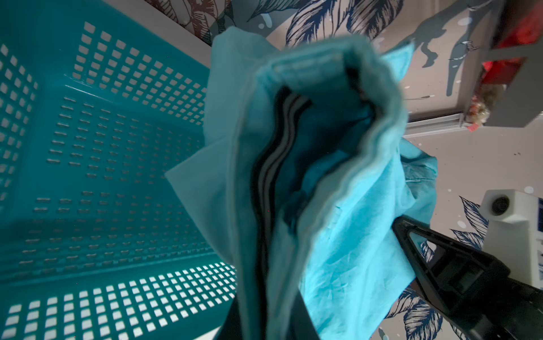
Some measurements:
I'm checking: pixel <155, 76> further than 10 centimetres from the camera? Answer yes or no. yes
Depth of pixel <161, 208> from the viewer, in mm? 266 millimetres
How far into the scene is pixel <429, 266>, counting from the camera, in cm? 19.0 centimetres
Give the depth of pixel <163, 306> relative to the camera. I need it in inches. 8.3 inches
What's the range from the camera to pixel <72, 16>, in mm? 152 millimetres
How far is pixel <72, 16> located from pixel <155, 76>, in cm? 7.2 centimetres
